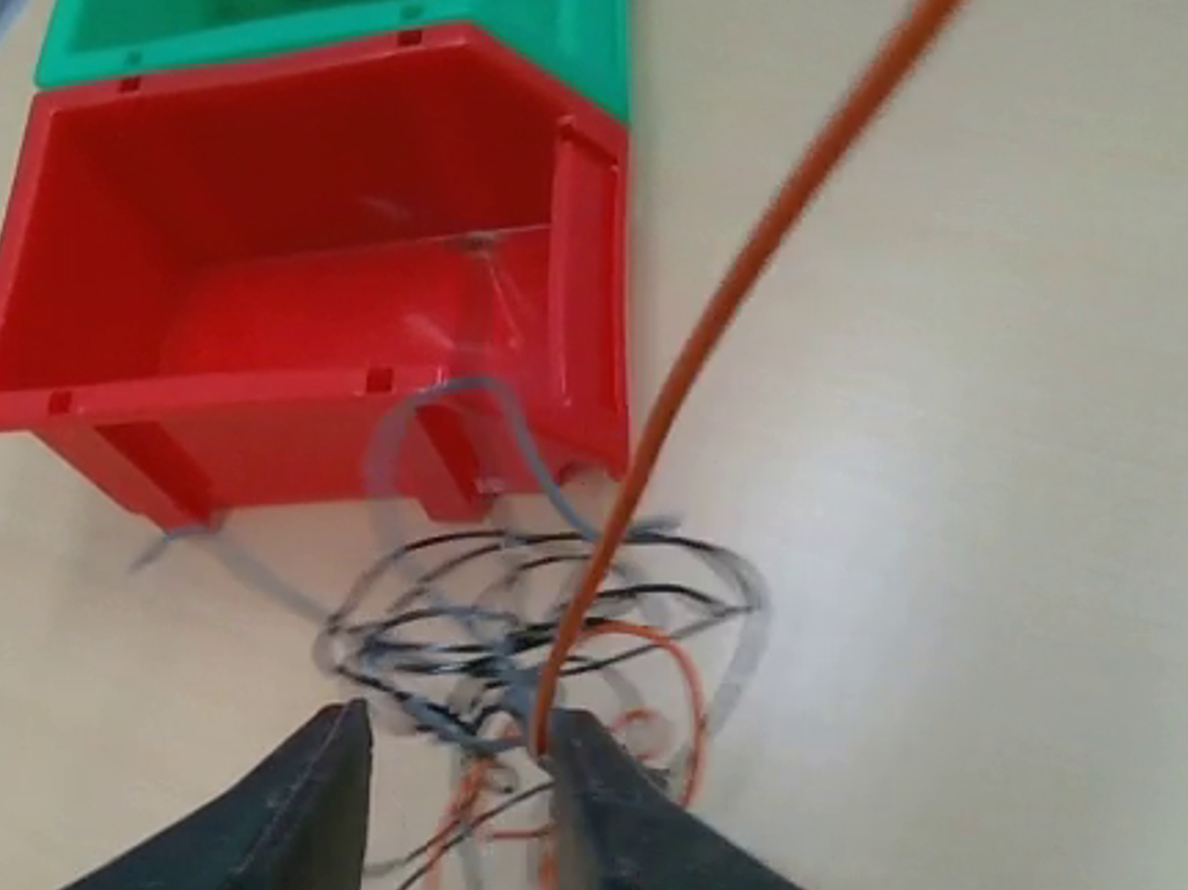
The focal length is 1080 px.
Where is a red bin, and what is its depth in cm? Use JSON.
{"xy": [257, 249], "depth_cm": 37.9}
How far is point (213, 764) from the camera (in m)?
0.323
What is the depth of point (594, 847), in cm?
9.5
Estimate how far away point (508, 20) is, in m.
0.313
